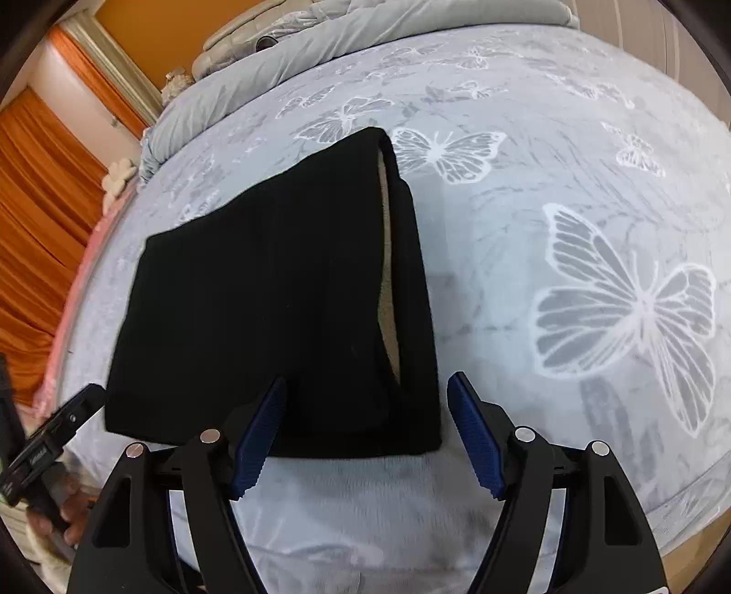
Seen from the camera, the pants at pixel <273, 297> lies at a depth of fourteen centimetres.
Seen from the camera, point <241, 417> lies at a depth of eight centimetres.
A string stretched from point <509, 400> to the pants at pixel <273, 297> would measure thirteen centimetres.
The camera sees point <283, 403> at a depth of eleven centimetres.
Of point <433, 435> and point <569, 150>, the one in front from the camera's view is point <433, 435>.
